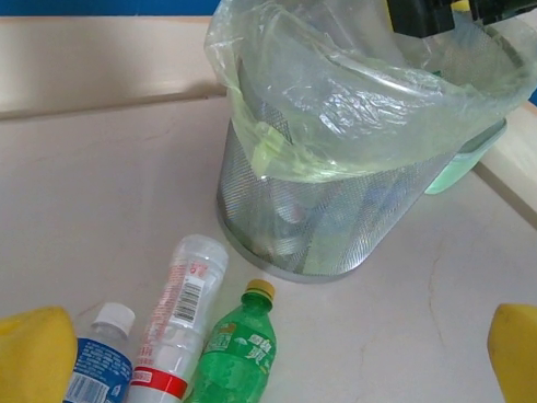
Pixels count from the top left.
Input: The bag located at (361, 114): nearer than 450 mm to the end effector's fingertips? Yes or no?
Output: yes
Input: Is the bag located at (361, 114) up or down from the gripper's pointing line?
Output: down
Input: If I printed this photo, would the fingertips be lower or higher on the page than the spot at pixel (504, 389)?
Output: higher
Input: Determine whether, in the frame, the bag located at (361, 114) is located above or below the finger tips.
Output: above
